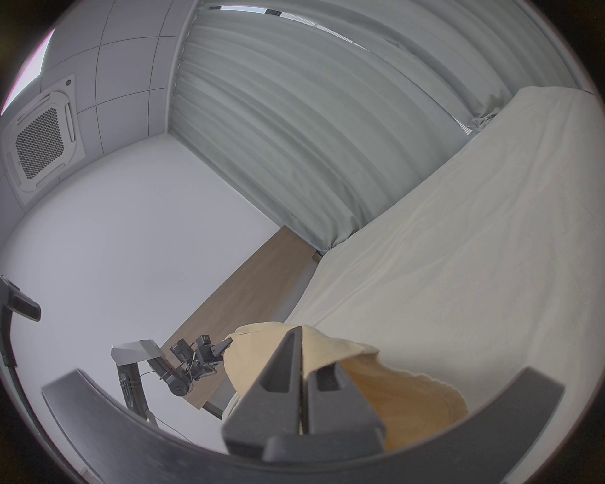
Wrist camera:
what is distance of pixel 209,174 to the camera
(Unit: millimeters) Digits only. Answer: 1515
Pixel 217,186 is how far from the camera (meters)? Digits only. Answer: 1.500
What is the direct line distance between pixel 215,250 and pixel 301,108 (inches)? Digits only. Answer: 47.0
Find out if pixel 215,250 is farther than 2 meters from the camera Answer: nope
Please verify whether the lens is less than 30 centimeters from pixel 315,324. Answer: nope
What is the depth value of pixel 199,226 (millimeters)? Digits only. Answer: 1218
